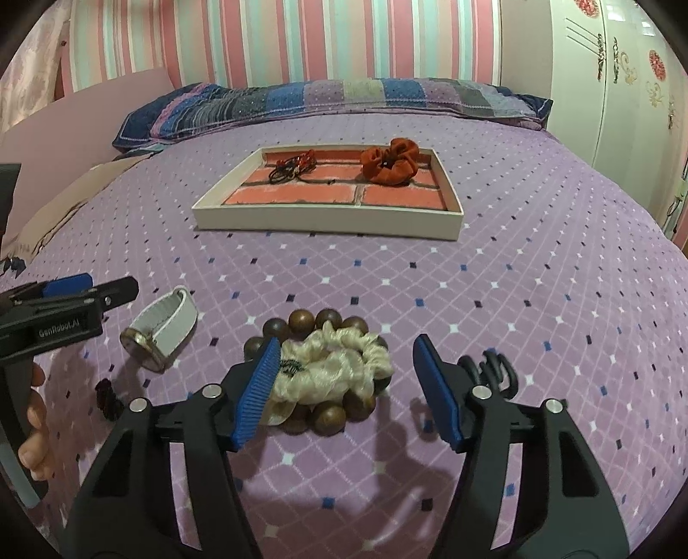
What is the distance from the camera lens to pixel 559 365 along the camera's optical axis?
14.4 cm

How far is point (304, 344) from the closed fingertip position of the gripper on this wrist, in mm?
36

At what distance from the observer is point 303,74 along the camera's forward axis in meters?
1.30

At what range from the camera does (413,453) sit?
122 mm

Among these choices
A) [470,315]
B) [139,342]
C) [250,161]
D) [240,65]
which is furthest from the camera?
[240,65]

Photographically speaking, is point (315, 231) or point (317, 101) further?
point (317, 101)

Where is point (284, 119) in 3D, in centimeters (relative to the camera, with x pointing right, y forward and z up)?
(-23.4, 92.0, 61.9)

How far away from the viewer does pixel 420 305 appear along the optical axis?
8.21 inches

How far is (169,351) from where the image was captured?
16.6 cm

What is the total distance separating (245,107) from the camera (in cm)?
92.3

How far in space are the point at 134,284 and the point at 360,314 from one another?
0.18m

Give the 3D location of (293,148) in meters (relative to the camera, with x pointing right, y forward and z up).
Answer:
(-0.094, 0.460, 0.237)

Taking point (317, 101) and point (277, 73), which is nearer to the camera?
point (317, 101)

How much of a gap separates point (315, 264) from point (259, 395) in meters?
0.18

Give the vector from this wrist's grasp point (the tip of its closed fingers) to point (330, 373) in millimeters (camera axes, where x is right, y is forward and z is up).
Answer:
(-6, -15, -8)

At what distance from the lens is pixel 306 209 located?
0.28 metres

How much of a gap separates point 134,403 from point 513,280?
0.29 m

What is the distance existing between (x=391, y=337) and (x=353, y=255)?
0.336 ft

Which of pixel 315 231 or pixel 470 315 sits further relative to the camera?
pixel 315 231

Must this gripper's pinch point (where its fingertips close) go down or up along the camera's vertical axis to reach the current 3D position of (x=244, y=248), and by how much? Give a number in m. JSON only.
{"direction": "up", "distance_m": 0.064}

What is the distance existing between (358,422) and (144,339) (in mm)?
159

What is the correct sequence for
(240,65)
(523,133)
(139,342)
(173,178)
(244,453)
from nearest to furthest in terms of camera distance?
(244,453), (139,342), (173,178), (523,133), (240,65)

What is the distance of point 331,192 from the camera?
14.46 inches

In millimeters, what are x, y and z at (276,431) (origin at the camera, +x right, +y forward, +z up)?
(-40, 136, -95)

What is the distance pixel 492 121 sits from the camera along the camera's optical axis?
0.88 meters

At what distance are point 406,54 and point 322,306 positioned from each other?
170.0 cm

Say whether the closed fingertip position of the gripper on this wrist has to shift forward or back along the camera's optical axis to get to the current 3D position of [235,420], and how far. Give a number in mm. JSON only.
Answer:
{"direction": "back", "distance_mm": 65}
